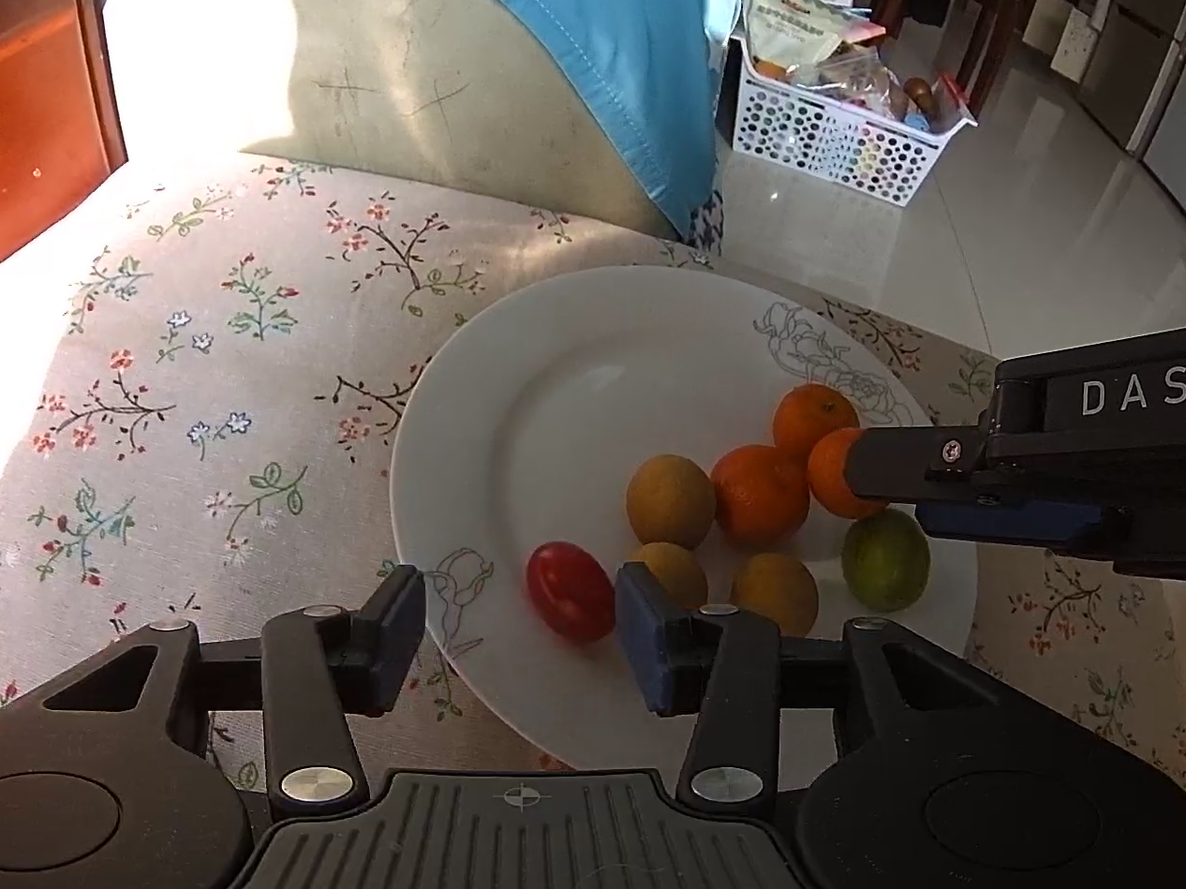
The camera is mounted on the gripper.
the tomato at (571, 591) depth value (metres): 0.186
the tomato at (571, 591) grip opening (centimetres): 2.1
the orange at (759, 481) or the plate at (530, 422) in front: orange
